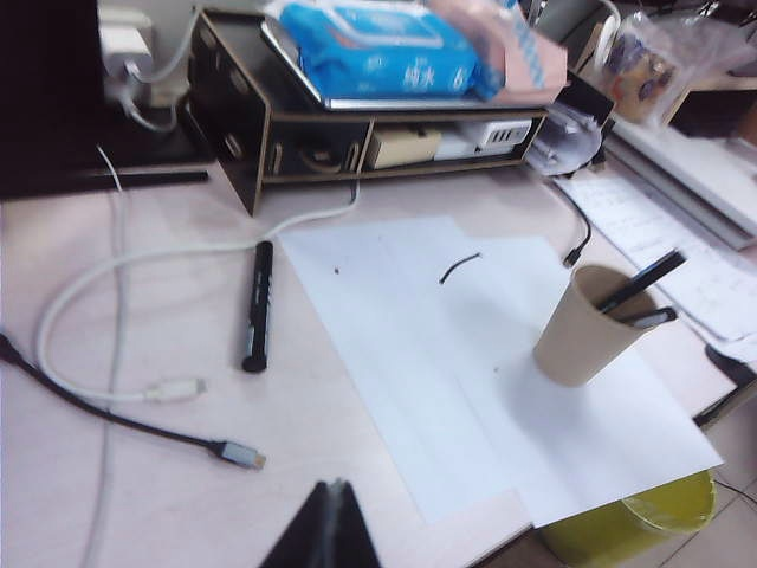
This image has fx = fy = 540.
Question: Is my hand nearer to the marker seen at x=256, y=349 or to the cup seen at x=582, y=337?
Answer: the marker

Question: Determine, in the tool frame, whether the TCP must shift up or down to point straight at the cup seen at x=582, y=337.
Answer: down

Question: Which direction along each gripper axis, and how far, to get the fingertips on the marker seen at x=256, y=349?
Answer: left 9.0 cm, down 15.3 cm, forward 25.6 cm

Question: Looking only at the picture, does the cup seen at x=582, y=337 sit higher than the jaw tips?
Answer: yes

